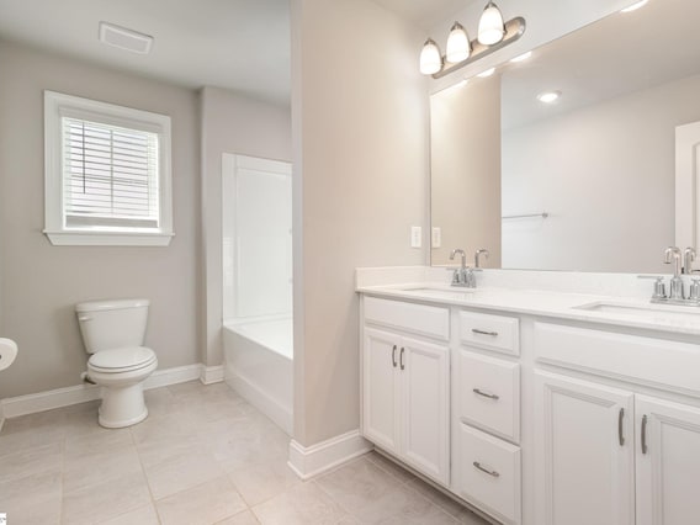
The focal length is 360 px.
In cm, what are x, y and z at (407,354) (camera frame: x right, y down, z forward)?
(26, 41, 163)

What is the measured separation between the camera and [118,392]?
232cm

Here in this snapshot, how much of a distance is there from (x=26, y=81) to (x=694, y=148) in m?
3.68

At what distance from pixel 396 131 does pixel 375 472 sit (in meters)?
1.80

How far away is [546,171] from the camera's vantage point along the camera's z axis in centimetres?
174

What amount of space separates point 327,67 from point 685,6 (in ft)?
4.72

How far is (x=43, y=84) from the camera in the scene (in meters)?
2.54

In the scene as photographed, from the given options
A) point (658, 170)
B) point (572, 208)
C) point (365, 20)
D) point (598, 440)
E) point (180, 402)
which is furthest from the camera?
point (180, 402)

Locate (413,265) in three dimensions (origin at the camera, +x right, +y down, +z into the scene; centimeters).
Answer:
(38, 2, 217)

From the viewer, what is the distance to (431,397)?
151cm

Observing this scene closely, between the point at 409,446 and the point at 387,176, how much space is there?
137 cm

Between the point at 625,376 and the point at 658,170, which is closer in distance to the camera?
the point at 625,376

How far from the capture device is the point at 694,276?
1.26 m

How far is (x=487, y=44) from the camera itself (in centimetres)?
171

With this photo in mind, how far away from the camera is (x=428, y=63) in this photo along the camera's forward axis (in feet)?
6.43

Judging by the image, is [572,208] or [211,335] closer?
[572,208]

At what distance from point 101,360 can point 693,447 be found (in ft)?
9.13

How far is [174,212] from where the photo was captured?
305 centimetres

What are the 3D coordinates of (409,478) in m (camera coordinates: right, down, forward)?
(0.28, 1.01, 1.70)

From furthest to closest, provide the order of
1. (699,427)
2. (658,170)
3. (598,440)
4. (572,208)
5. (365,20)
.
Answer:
(365,20) → (572,208) → (658,170) → (598,440) → (699,427)

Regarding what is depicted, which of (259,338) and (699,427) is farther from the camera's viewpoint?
(259,338)

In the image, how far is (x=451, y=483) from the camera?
4.72ft

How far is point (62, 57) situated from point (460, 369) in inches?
128
